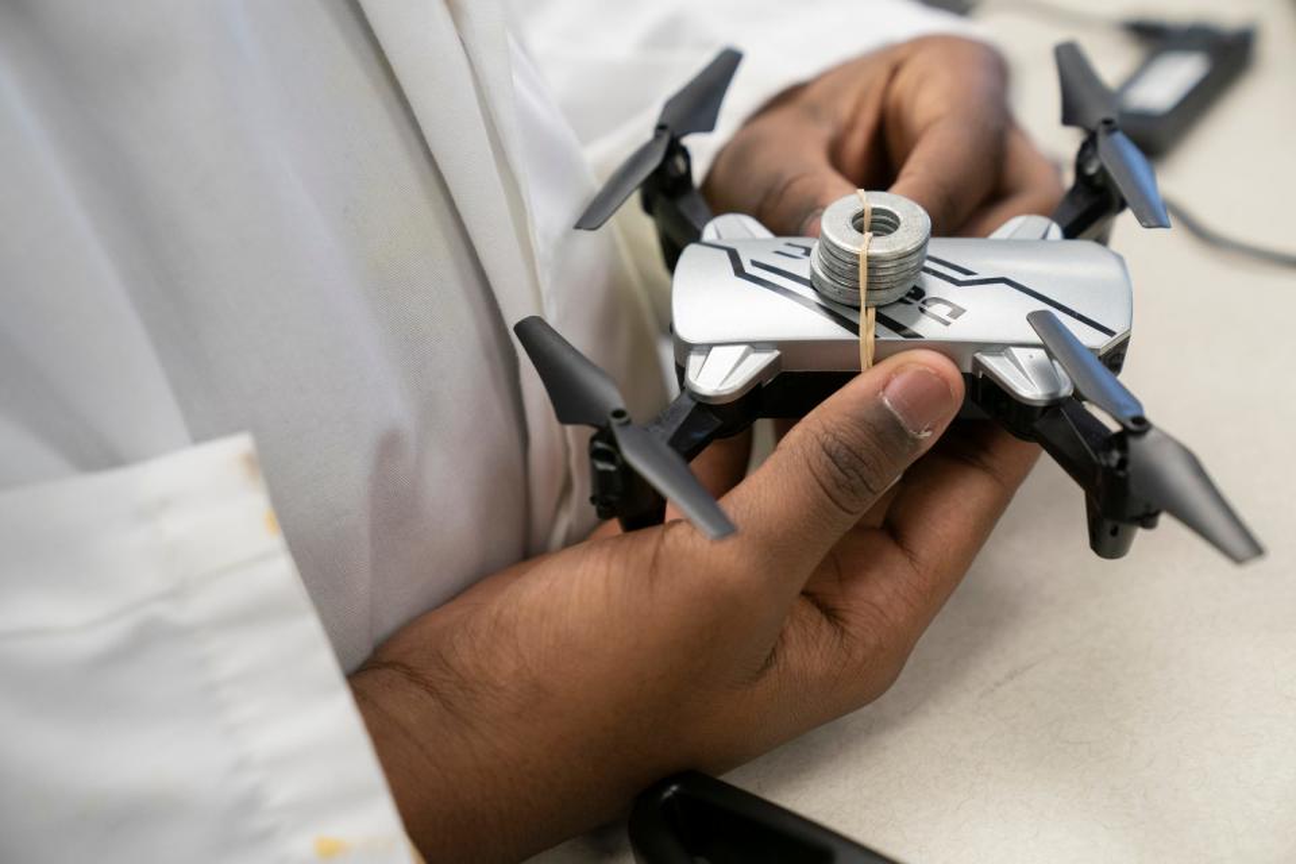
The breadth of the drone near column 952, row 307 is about 12.3 cm.
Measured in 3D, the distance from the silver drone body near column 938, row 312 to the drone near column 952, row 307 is 0.3 cm.
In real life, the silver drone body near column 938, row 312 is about 9.3 cm long.
